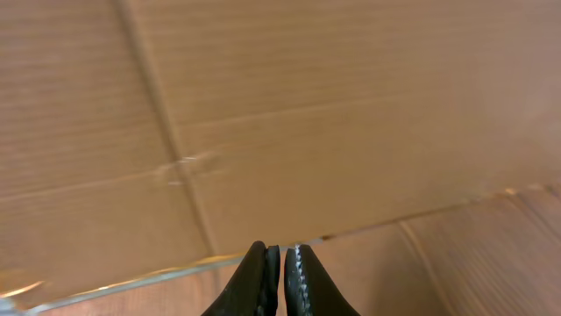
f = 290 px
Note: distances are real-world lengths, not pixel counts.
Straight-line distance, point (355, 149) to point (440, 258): 220 mm.
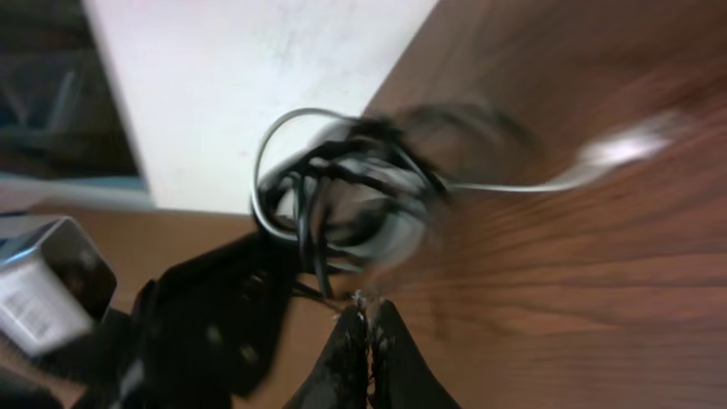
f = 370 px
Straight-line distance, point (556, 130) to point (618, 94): 43 mm.
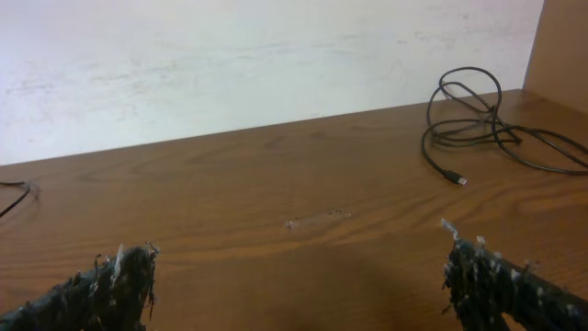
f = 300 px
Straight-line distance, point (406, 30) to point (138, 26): 485 mm.
